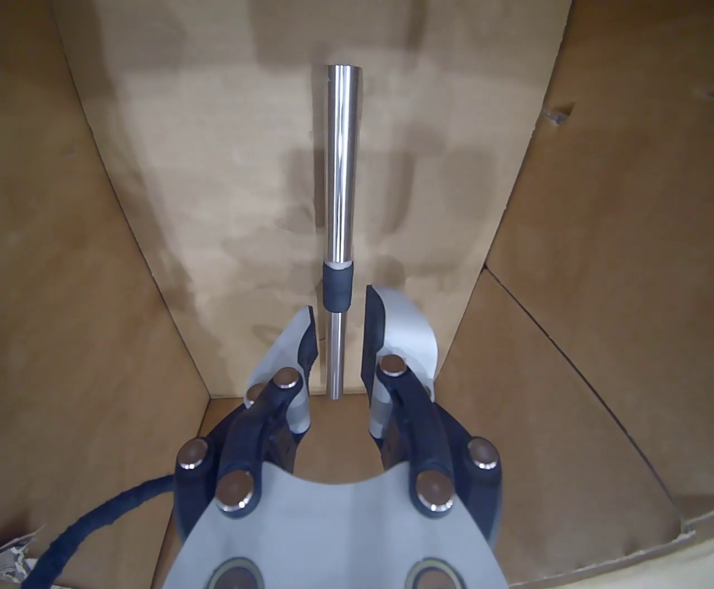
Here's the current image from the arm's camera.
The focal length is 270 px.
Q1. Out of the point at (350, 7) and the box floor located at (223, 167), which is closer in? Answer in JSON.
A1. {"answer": "point at (350, 7)"}

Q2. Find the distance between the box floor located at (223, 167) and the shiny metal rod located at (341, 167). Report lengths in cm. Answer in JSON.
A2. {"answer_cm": 6.9}

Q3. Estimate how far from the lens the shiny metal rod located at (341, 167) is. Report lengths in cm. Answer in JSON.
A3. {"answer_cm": 11.3}

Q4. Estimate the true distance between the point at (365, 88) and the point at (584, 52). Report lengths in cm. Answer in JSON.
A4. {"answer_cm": 9.6}

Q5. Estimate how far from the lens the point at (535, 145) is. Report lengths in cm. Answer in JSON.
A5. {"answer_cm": 13.6}

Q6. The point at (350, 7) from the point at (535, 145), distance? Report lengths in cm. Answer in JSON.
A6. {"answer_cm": 11.2}

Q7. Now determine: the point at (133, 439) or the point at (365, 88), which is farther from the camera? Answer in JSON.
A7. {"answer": "point at (133, 439)"}

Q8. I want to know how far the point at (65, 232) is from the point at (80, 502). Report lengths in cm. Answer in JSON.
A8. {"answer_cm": 12.0}

